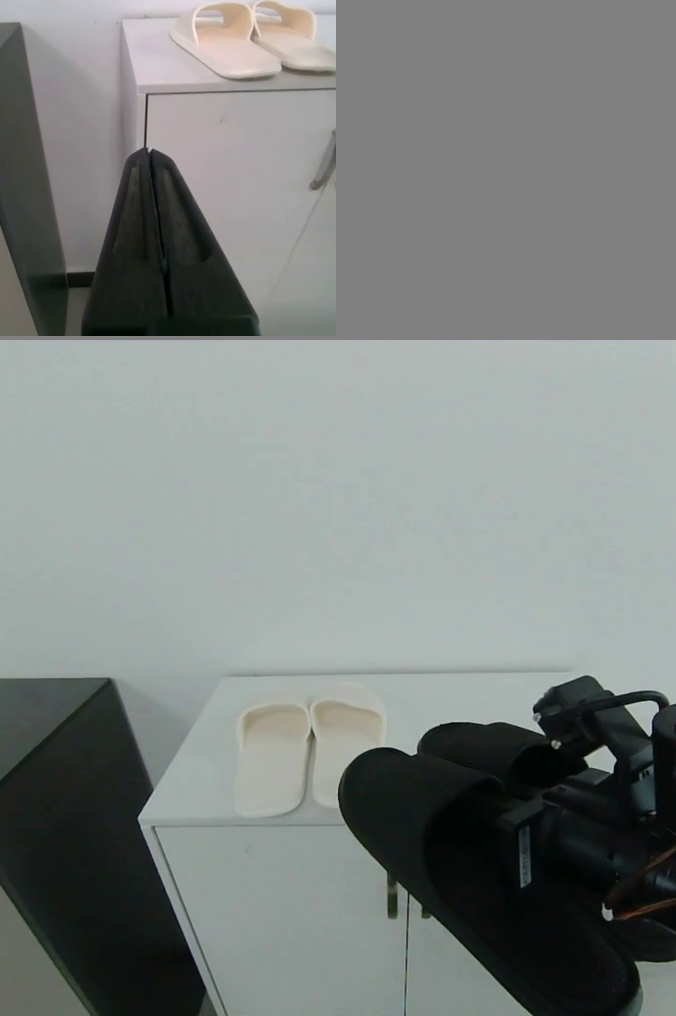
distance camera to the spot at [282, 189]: 19 in
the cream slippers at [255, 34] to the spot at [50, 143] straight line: 17 in
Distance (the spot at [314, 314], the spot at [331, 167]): 15 in
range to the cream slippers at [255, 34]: 19 in
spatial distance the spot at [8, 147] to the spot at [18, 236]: 5 in
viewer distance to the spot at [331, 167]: 19 in
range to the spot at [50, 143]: 26 in
